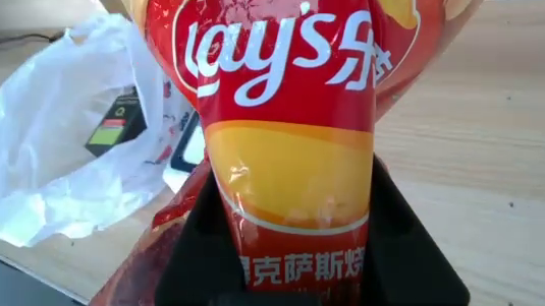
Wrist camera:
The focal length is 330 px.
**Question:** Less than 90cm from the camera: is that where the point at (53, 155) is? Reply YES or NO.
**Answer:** YES.

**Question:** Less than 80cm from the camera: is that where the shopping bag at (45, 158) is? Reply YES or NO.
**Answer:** YES.

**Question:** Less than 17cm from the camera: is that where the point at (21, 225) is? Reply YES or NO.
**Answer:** NO.

